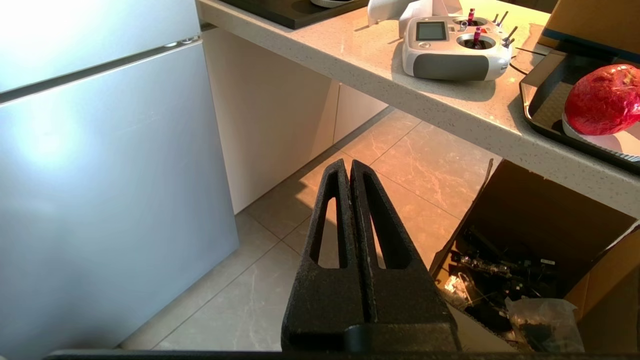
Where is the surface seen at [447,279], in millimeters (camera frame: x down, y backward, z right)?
(314, -1028, 407)

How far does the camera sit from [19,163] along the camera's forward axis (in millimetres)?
532

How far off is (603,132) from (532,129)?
0.071 meters

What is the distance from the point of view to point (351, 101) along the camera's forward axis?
4.752 feet

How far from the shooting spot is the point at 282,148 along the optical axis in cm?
120.7

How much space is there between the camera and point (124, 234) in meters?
0.762

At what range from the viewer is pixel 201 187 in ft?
2.907

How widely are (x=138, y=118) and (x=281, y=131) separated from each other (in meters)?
0.552

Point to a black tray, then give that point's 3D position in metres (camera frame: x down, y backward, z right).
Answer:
(542, 94), at (-0.123, -0.454, 0.317)

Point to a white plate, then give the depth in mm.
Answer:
[607,143], 374 mm

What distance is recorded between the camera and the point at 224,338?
1042 millimetres

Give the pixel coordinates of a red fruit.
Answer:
[604,100]

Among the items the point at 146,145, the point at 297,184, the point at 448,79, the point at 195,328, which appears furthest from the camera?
the point at 297,184

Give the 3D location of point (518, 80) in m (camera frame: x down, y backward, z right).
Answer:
(-0.155, -0.490, 0.304)

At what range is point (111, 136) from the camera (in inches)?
24.64

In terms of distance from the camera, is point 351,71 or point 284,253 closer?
point 351,71

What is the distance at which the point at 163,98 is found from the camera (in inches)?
26.46

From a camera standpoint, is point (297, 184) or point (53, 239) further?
point (297, 184)

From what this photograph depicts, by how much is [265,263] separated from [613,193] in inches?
41.78

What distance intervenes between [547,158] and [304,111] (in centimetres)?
90.3
